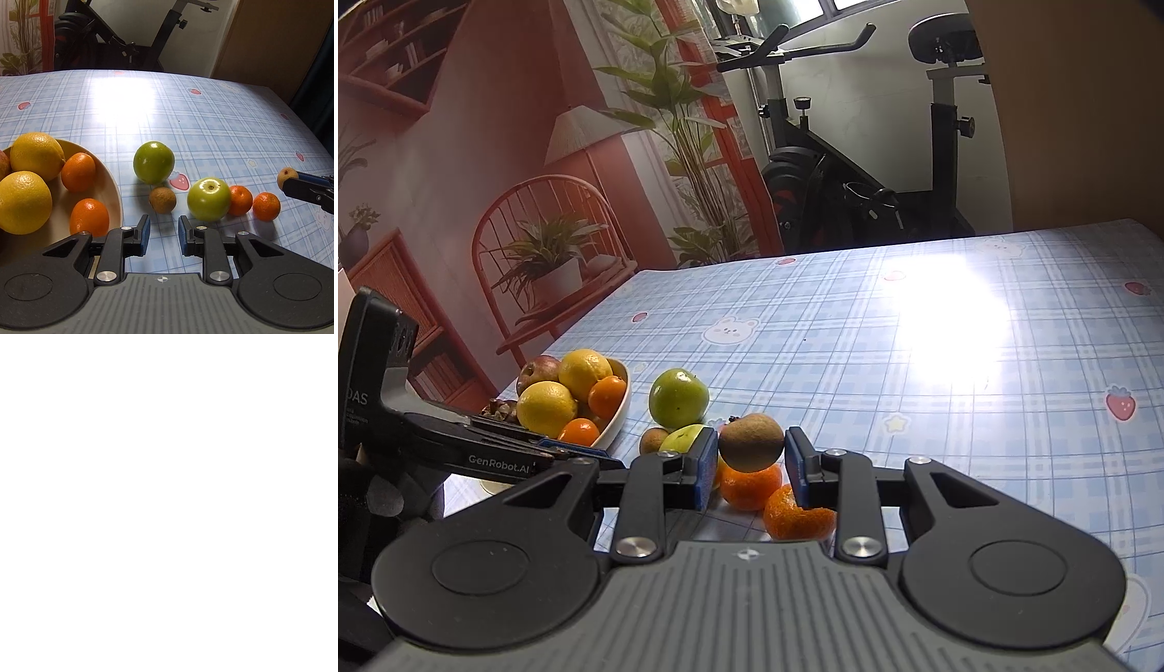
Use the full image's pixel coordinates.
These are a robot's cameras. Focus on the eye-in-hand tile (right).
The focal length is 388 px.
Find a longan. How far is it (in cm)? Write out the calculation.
Position in the image: (751, 442)
Endpoints: (740, 418), (763, 469)
Size in the image = √((763 − 740)² + (469 − 418)²) = 56 px
Real size ≈ 2.1 cm
Depth = focal length × real size / size in the image = 388 × 2.1 / 56 = 14.6 cm
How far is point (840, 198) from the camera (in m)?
1.12
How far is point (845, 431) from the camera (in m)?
0.24
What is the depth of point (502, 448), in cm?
15.8
